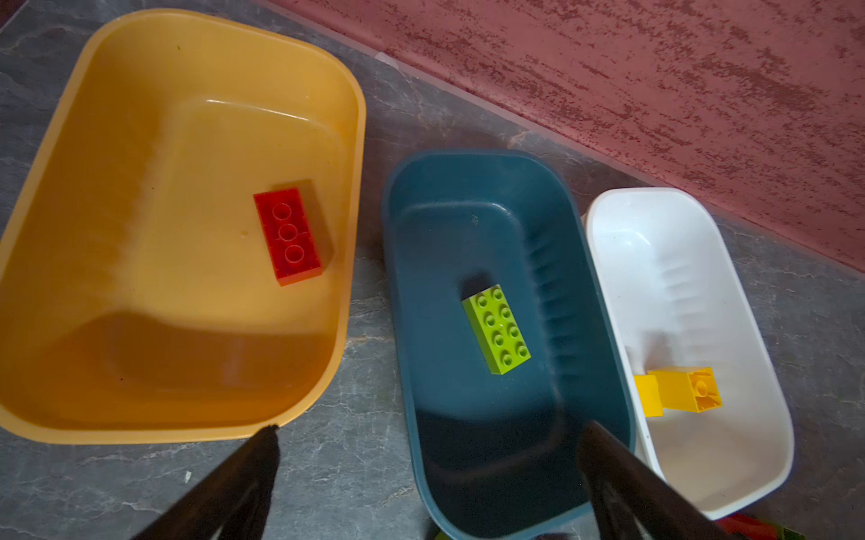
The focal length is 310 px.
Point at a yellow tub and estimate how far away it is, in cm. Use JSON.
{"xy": [160, 344], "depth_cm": 20.4}
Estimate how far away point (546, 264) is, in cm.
28.2
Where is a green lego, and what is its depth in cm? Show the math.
Position in the image: (491, 317)
Edge pixels: (477, 339), (515, 322)
Apparent size = √((515 − 477)² + (339 − 322)²) = 42 px
Real size ≈ 3.5 cm
Distance = focal length × real size ÷ apparent size = 310 × 3.5 ÷ 42 = 25.8 cm
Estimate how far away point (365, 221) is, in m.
0.270
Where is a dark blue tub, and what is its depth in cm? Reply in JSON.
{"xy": [479, 212], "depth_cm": 29.8}
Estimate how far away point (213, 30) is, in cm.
21.0
